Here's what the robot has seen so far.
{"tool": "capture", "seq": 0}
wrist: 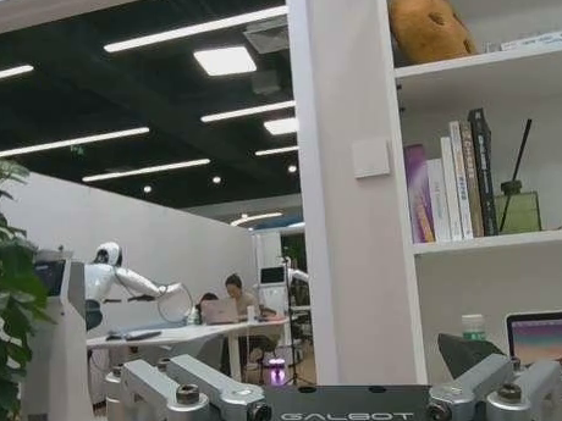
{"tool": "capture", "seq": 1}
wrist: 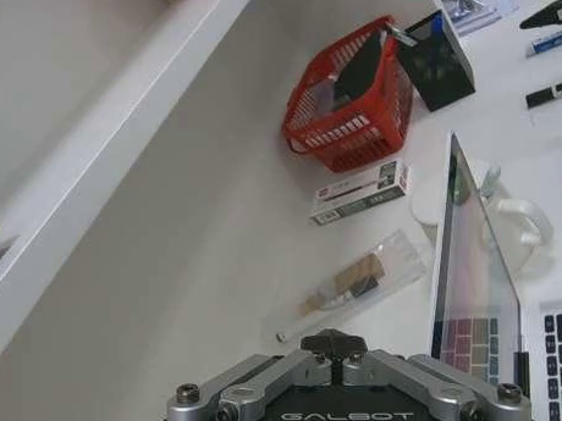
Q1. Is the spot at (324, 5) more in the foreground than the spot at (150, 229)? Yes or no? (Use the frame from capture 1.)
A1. no

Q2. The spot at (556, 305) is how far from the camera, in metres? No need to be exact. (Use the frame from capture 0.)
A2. 1.0

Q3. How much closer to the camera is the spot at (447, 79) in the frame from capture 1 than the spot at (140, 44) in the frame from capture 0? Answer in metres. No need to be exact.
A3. 4.4

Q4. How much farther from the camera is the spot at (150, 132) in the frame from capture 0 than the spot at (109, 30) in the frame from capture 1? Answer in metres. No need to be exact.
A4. 6.6

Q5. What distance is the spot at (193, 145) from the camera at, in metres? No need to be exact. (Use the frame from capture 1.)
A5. 0.6

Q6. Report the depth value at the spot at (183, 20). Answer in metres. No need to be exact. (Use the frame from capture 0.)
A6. 5.2

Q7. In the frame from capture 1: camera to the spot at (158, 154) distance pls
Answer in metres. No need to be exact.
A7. 0.6

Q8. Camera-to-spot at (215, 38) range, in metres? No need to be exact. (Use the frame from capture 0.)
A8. 5.5

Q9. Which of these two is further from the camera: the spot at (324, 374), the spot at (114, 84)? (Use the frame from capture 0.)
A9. spot at (114, 84)

